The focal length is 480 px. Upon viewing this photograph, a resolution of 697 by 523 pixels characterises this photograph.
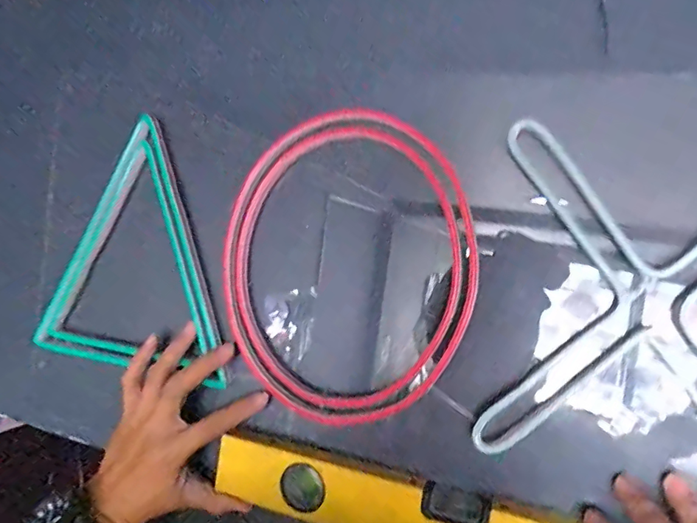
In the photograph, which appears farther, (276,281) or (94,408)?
(94,408)

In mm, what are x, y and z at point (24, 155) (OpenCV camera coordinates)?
(-204, -67, 301)

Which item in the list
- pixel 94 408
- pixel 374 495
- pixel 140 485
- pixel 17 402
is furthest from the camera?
pixel 94 408

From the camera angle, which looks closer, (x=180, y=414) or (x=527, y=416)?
(x=527, y=416)

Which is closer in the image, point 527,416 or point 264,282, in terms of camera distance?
point 527,416

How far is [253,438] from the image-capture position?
15.64 inches

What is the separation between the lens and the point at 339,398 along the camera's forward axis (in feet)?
1.288

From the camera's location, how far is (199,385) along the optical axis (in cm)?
40.1

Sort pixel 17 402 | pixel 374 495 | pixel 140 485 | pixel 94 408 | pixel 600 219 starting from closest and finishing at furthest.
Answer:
pixel 600 219, pixel 374 495, pixel 140 485, pixel 17 402, pixel 94 408

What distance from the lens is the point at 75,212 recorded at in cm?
42.4

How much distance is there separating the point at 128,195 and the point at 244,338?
0.585ft

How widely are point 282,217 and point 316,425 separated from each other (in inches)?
6.87

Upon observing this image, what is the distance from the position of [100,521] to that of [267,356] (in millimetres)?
185

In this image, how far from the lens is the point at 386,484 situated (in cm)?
36.0

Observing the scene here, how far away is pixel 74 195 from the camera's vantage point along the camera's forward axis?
397 mm

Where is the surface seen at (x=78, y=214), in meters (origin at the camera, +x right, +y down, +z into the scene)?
(-0.242, -0.042, 0.429)

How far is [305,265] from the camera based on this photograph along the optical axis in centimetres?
41.1

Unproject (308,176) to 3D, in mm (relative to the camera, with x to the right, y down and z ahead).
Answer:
(-33, -71, 400)

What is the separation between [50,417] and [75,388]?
4.8 centimetres

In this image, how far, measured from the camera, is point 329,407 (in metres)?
0.391

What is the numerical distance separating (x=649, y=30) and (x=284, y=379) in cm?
37.4

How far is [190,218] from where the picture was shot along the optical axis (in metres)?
0.434

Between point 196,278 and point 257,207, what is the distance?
0.272ft
